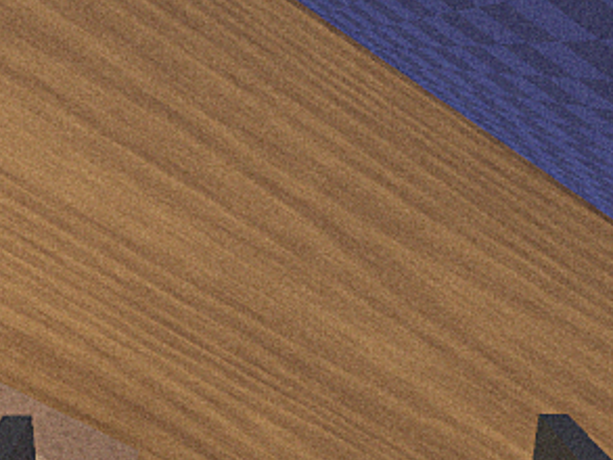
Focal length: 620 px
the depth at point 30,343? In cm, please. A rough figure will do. Depth: 20 centimeters.
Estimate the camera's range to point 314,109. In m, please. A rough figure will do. It's about 0.19 meters away.
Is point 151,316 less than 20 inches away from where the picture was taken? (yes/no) yes
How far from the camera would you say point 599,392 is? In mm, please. Approximately 232 millimeters.
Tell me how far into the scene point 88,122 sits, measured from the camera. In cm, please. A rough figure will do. Looks like 19 centimeters.
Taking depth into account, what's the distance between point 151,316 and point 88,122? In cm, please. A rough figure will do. About 7 centimeters apart.
